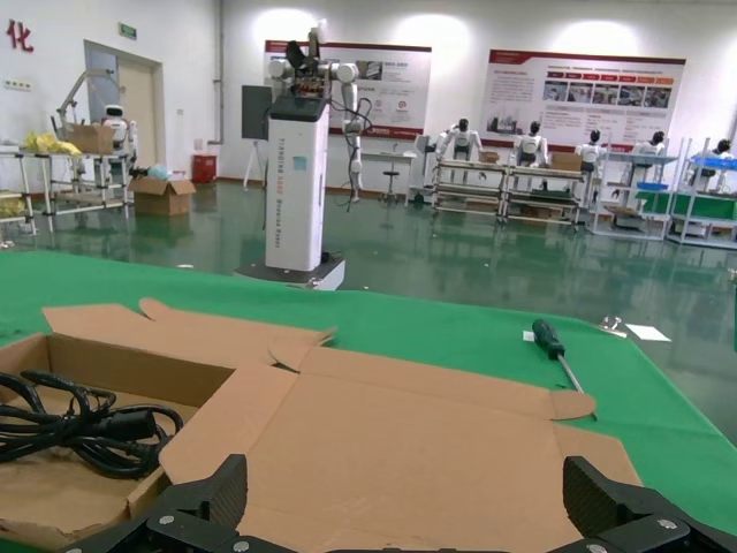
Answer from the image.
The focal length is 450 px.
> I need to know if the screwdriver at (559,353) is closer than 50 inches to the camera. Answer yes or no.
Yes.
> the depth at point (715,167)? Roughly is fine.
505 centimetres or so.
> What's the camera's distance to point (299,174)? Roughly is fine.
Somewhere near 247 centimetres.
